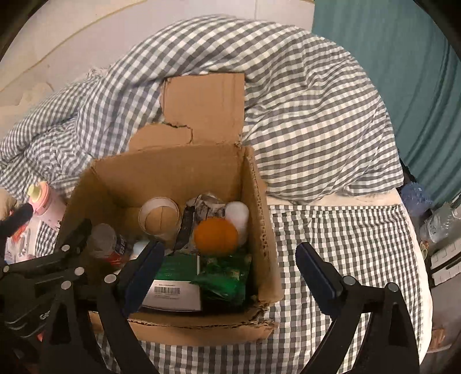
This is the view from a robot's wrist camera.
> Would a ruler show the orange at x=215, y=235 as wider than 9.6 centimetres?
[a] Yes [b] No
b
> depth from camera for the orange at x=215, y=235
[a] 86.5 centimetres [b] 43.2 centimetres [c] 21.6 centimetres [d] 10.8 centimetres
c
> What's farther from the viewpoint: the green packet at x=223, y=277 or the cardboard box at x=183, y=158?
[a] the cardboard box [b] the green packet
a
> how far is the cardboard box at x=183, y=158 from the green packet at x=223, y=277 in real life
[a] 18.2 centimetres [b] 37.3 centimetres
a
